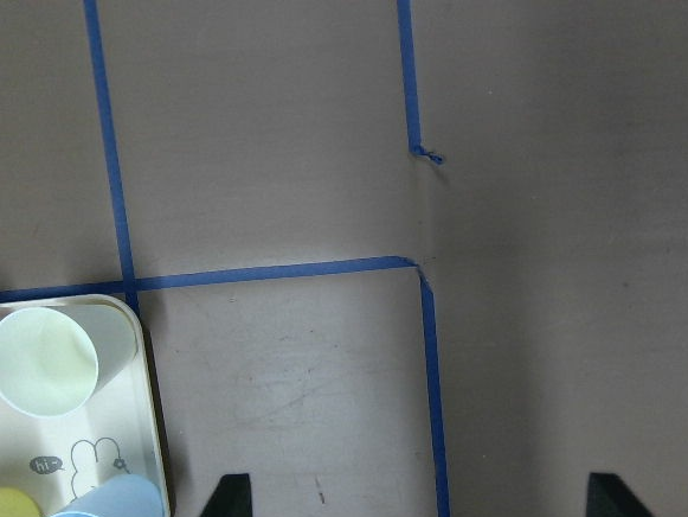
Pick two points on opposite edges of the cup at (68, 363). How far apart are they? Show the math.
Actual size ≈ 8.0 cm
Edge pixels: (68, 306), (68, 412)
Size in pixels = 412 − 306 = 106 px
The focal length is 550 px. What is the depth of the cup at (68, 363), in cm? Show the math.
Depth = focal length × actual size ÷ size in pixels = 550 × 8.0 ÷ 106 = 41.5 cm
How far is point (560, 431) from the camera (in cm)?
45.5
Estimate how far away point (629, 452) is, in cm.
45.7
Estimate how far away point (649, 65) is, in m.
0.418
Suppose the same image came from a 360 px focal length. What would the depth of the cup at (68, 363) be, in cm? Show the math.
Depth = focal length × actual size ÷ size in pixels = 360 × 8.0 ÷ 106 = 27.2 cm
